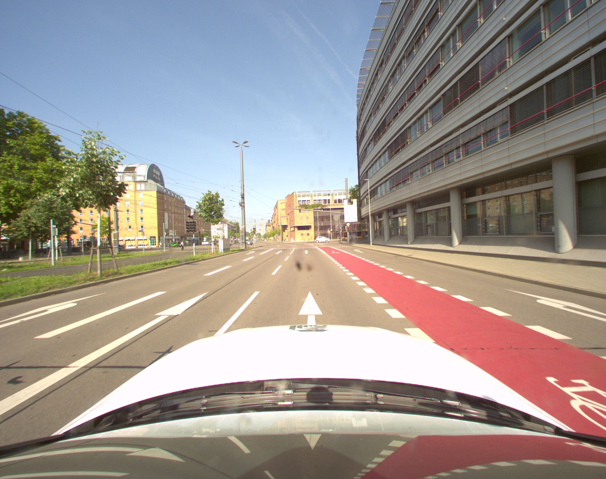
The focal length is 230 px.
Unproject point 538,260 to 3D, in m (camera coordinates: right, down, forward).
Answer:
(10.46, 0.93, 10.21)

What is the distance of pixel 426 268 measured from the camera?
1044 cm

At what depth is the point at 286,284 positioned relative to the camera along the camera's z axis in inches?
296

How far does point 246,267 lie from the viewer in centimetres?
1214

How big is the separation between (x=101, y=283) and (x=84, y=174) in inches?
166

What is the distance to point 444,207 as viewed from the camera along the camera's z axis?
1756 centimetres

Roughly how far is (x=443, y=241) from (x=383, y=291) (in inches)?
531

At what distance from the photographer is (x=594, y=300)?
518cm

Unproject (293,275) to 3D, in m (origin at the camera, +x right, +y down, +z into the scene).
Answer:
(-0.37, 1.42, 9.25)

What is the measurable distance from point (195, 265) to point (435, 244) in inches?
665

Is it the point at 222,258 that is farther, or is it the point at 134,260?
the point at 134,260

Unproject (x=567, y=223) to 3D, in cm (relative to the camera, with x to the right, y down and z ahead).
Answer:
(1067, -64, 925)

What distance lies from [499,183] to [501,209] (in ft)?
4.66

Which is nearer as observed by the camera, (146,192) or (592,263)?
(592,263)

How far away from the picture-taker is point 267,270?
10842 mm

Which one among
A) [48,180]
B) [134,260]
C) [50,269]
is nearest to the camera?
[50,269]

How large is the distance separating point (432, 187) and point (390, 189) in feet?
26.1

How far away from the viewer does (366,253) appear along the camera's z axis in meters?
19.9

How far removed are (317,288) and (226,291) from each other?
8.60ft

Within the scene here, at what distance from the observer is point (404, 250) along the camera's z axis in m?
20.3

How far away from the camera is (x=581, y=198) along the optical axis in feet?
31.2

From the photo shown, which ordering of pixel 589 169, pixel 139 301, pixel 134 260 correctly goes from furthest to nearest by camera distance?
1. pixel 134 260
2. pixel 589 169
3. pixel 139 301

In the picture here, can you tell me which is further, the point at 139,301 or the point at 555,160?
the point at 555,160
